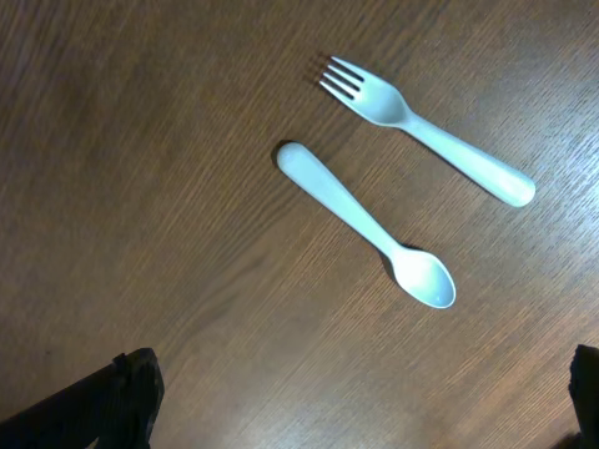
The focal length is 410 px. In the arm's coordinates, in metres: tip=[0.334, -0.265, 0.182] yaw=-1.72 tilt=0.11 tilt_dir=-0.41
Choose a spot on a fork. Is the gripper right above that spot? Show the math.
Fork: pixel (361, 89)
Where the gripper would land: (349, 184)
Error right in the picture ~ 0.007 m
Error up in the picture ~ 0.062 m
Picture right, in the arm's axes = (cos(yaw), sin(yaw)) = (cos(-1.72), sin(-1.72)) = (-0.149, -0.989)
Picture up, in the arm's axes = (-sin(yaw), cos(yaw)) = (0.989, -0.149)
Move = error right * picture right + error up * picture up = 0.007 * (-0.149, -0.989) + 0.062 * (0.989, -0.149) = (0.060, -0.016) m
Goal = tip + move = (0.334, -0.265) + (0.060, -0.016) = (0.394, -0.281) m
Distance to move = sqrt(0.060**2 + (-0.016)**2) = 0.062 m
Lined up (within 0.02 m)? 0.062 >= 0.02, so no
